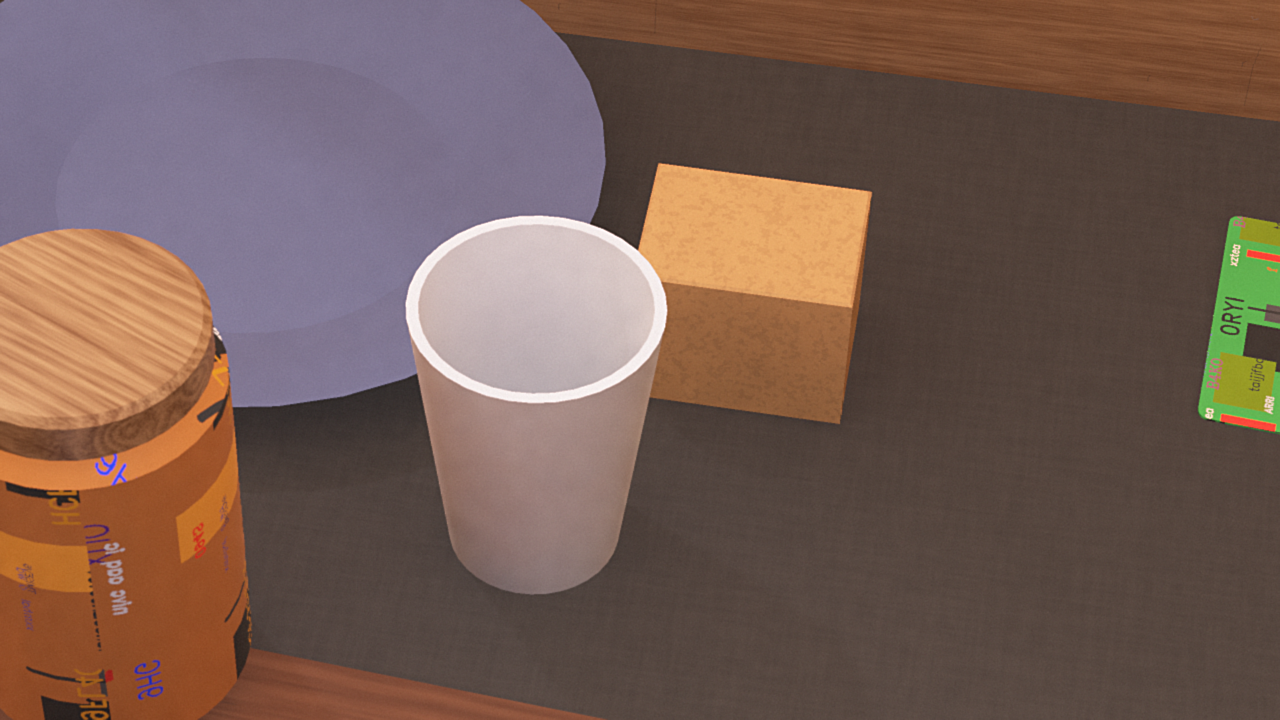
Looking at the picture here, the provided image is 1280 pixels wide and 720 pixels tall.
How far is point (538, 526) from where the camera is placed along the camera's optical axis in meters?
0.868

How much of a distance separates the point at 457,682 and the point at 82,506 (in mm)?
137

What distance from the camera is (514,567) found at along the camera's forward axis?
0.884 meters

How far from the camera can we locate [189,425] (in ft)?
2.570

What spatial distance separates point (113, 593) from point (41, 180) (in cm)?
22.6

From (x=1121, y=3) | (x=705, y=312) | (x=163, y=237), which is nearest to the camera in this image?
(x=705, y=312)

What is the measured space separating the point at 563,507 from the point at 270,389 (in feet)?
0.340

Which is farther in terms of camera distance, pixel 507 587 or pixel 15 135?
pixel 15 135

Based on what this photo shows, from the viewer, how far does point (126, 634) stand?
81.3 centimetres

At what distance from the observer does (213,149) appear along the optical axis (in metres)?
1.005

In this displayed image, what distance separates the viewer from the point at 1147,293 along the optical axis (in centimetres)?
98.0

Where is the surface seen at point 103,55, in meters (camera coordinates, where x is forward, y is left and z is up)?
(1.025, 0.167, 0.095)

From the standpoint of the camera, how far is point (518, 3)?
1.030 meters

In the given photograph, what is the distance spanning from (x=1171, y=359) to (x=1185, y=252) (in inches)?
1.79

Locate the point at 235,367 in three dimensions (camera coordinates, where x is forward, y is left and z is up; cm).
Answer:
(93.1, 11.4, -0.2)

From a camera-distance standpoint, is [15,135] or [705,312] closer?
[705,312]

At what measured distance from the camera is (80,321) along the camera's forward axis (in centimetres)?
78.2
